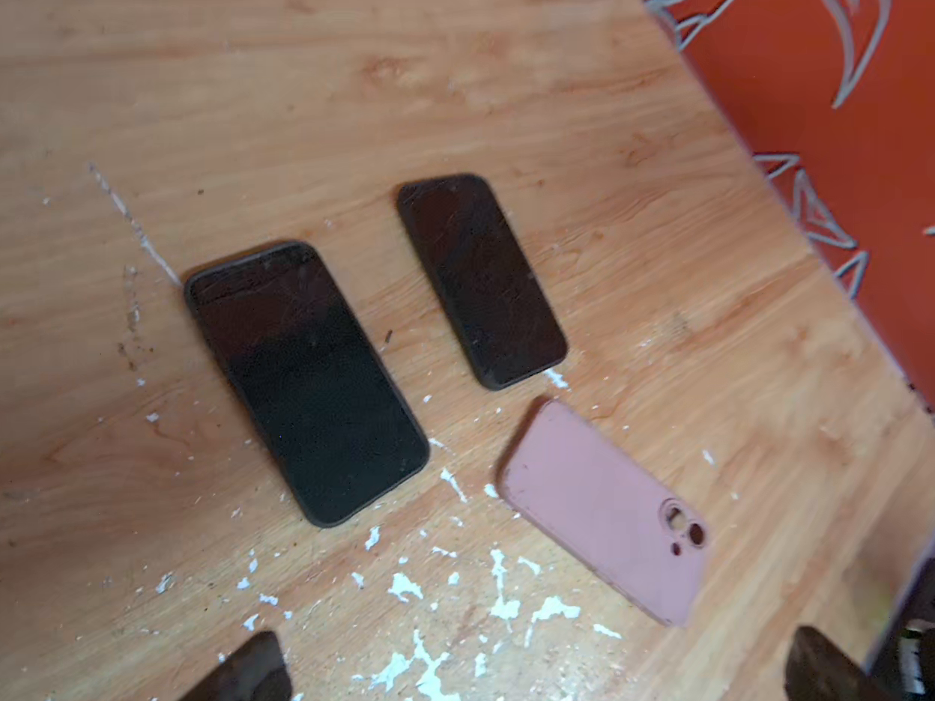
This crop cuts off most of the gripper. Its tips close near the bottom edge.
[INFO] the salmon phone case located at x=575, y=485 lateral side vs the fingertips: right
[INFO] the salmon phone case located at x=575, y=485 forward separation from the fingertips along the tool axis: 7.7 inches
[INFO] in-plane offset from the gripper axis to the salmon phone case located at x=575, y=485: 1.3 inches to the right, 4.8 inches down
